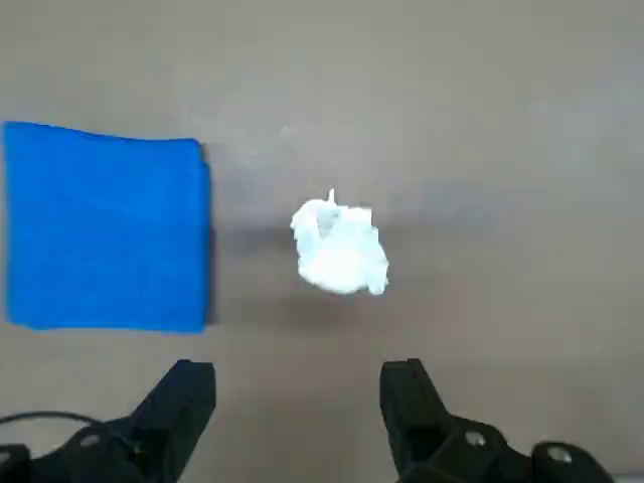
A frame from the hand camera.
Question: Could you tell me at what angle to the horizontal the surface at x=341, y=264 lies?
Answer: 8°

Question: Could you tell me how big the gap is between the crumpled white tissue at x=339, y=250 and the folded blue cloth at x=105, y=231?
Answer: 3 in

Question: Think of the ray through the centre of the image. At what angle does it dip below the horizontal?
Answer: 81°

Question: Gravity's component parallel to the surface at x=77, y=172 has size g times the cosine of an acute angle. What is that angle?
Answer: 87°

